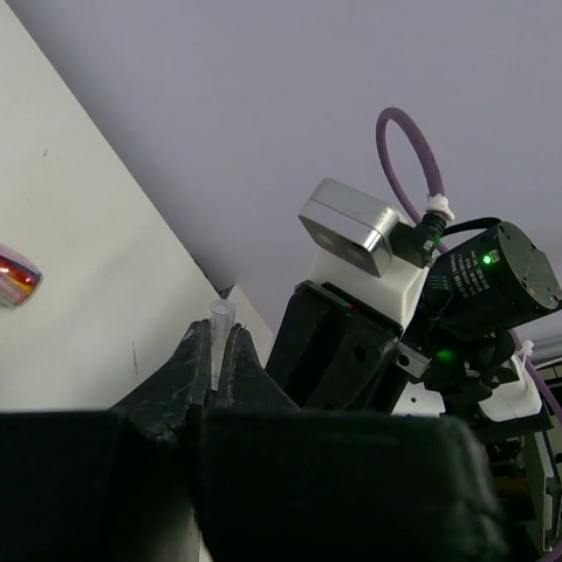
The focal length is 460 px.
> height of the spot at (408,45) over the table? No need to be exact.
Approx. 16 inches.
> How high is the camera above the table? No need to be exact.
Approx. 17 inches.
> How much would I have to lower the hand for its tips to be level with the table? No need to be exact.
Approx. 13 inches.
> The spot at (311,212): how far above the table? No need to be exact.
Approx. 14 inches.
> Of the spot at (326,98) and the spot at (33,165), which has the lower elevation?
The spot at (33,165).
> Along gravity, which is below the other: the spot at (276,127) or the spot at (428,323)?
The spot at (276,127).
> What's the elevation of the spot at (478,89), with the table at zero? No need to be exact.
Approx. 18 inches.
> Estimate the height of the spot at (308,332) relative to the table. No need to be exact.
Approx. 13 inches.
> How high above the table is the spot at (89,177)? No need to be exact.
Approx. 0 inches.
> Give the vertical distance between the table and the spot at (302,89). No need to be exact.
Approx. 11 inches.
